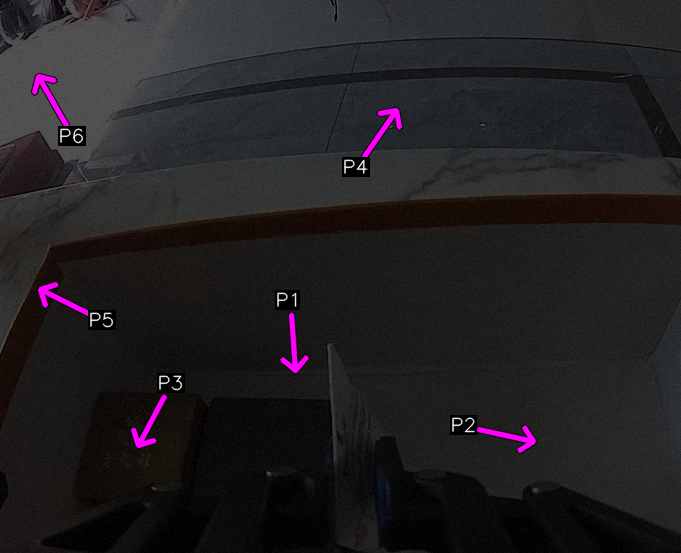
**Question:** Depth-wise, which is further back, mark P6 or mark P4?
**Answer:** mark P6

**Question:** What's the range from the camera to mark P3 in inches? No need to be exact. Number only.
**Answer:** 9

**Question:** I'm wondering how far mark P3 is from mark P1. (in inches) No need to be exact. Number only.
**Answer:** 4

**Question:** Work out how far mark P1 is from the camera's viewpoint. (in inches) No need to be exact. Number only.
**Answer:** 11

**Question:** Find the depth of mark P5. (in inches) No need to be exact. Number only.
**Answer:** 8

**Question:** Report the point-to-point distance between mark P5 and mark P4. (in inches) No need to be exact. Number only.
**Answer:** 43

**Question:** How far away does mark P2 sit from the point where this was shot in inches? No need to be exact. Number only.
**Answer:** 9

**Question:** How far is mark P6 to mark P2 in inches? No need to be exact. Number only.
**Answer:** 83

